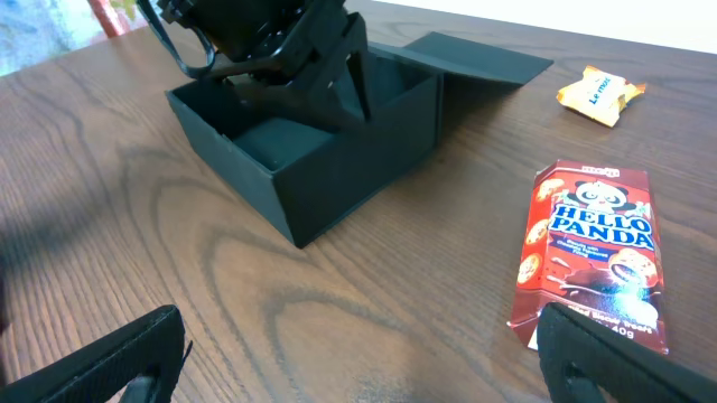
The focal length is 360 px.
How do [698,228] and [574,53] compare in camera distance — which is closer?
[698,228]

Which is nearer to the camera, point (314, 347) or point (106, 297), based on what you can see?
point (314, 347)

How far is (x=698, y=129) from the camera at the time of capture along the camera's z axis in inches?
13.64

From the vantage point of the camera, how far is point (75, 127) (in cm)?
49.9

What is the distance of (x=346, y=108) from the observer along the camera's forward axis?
0.24 meters

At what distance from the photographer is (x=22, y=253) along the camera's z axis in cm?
33.3

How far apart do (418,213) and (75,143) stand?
0.45 meters

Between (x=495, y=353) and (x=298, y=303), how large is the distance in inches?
5.28

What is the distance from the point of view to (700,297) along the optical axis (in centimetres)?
23.1

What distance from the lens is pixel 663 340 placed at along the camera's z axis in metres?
0.17

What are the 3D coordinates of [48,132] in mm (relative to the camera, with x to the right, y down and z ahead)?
(-424, -93, 498)

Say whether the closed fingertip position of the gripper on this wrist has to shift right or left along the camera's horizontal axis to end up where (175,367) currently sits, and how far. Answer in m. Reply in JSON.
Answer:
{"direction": "left", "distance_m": 0.047}

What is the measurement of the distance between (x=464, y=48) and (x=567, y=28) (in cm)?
16.9

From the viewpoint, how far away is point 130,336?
0.08 m

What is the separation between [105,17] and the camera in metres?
0.79

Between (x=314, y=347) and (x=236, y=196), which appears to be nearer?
(x=314, y=347)

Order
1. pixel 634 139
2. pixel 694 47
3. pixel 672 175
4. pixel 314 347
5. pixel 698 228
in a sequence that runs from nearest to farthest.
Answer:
pixel 314 347
pixel 698 228
pixel 672 175
pixel 634 139
pixel 694 47

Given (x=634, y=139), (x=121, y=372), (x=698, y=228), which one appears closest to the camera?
(x=121, y=372)

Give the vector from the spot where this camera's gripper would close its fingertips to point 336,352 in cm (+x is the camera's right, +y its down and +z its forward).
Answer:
(-1.2, 6.3, 13.8)

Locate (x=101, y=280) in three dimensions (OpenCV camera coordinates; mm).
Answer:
(-211, 67, 299)

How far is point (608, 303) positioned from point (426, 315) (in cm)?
10.4

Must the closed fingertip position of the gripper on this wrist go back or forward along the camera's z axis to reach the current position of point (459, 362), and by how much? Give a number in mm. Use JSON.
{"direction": "forward", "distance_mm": 125}

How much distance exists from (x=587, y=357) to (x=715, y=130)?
1.348ft

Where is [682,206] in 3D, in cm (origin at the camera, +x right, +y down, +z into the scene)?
(25.8, 0.5, 28.3)

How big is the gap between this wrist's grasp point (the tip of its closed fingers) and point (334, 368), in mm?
149

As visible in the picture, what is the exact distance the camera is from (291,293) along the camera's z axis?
0.879 feet

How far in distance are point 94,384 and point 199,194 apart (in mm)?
316
